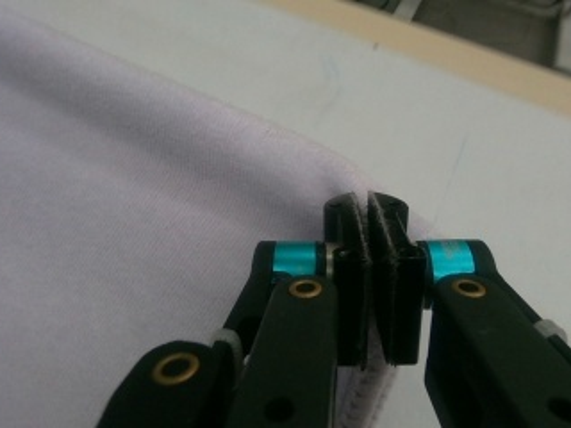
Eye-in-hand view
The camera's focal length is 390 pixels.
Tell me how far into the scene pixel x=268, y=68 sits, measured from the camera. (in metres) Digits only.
0.215

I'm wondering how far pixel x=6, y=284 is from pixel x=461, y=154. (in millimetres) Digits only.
195

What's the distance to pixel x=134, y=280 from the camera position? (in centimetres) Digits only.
14.5

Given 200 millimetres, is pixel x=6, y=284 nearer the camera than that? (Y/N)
Y

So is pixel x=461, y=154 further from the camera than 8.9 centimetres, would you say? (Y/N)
Y

